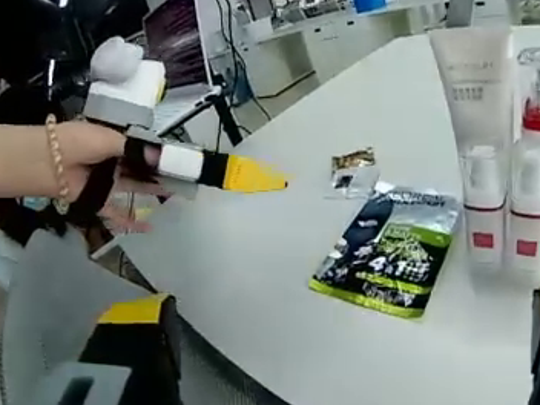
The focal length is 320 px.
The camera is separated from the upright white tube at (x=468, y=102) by 18.0 cm.
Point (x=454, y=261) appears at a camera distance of 24.2 cm.
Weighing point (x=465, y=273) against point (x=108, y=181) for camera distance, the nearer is point (x=465, y=273).
